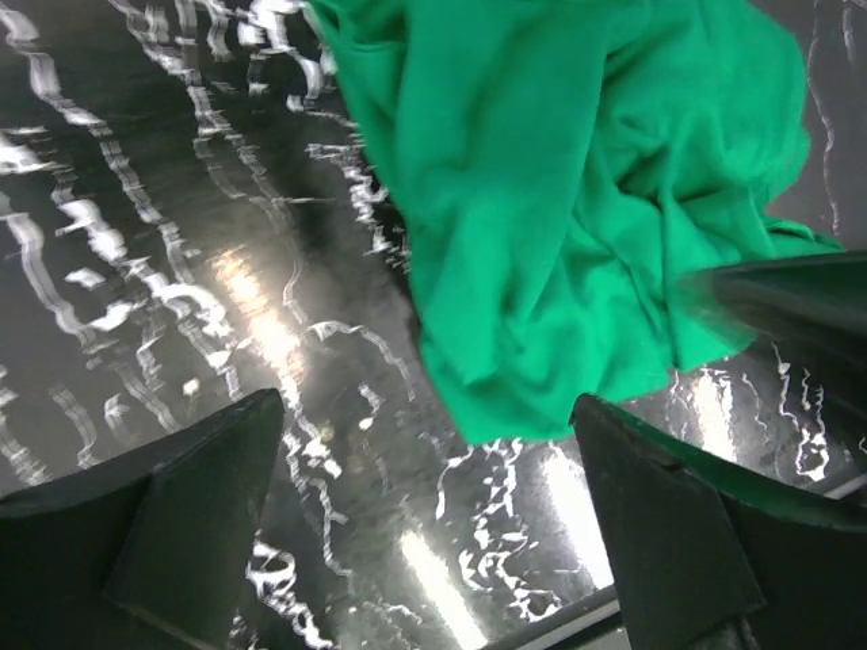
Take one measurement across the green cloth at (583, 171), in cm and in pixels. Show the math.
Real size ≈ 18.4 cm
Edge pixels: (408, 227), (803, 103)
Size in pixels = √((803 − 408)² + (227 − 103)²) = 414 px
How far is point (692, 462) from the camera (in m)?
0.09
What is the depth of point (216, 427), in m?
0.11
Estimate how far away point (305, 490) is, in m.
0.29
